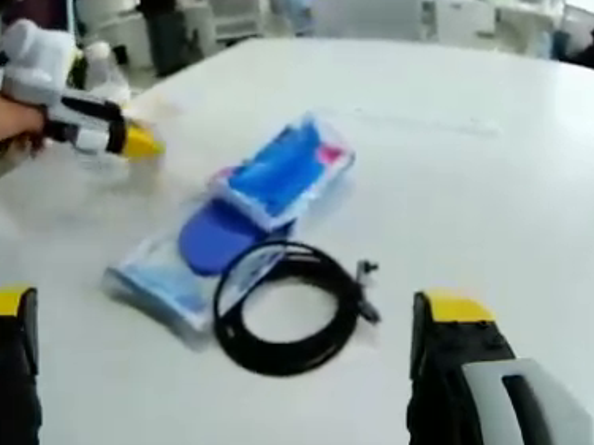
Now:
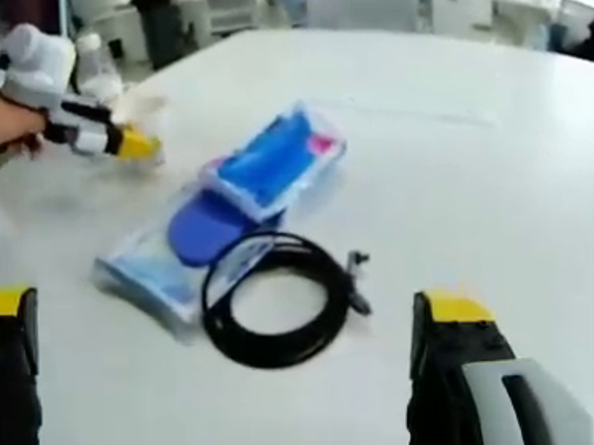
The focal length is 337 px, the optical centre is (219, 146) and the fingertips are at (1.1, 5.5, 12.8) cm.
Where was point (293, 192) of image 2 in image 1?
[303, 202]
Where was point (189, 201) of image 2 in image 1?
[199, 211]
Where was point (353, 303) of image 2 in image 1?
[362, 311]
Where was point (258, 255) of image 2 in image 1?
[269, 264]
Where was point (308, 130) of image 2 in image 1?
[317, 141]
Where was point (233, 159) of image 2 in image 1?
[243, 168]
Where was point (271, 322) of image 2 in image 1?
[282, 330]
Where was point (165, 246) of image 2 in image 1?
[176, 255]
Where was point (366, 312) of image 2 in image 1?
[375, 320]
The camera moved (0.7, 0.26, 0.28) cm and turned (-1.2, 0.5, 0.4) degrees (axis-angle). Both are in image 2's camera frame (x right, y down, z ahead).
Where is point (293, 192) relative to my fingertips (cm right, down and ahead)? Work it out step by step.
Match in image 1: (303, 202)
Lens distortion: small
Without the rotation = (303, 202) rotated by (1.2, -0.5, -0.4) degrees = (300, 194)
Disparity in x = 300 − 293 = 7 px, too small to triangulate
Estimated depth ≈ 29.7 cm
Right of the camera ≈ 6.7 cm
Down from the camera ≈ 4.2 cm
From the fingertips = (right, down, depth) − fingertips = (6.7, 4.2, 29.7) − (1.1, 5.5, 12.8) = (5.6, -1.3, 16.9) cm
Is that point where the fingertips would close? no
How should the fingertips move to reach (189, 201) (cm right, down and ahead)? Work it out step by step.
Match in image 1: (199, 211)
Lens distortion: small
Without the rotation = (199, 211) rotated by (1.2, -0.5, -0.4) degrees = (197, 204)
Disparity in x = 197 − 189 = 8 px, too small to triangulate
Estimated depth ≈ 33.5 cm
Right of the camera = (x − centre x) × depth / focal length = (189 − 219) × 33.5 / 337 = -3.0 cm
Down from the camera = (y − centre y) × depth / focal length = (201 − 146) × 33.5 / 337 = 5.5 cm
From the fingertips = (right, down, depth) − fingertips = (-3.0, 5.5, 33.5) − (1.1, 5.5, 12.8) = (-4.1, 0.0, 20.7) cm
Is that point where the fingertips would close? no
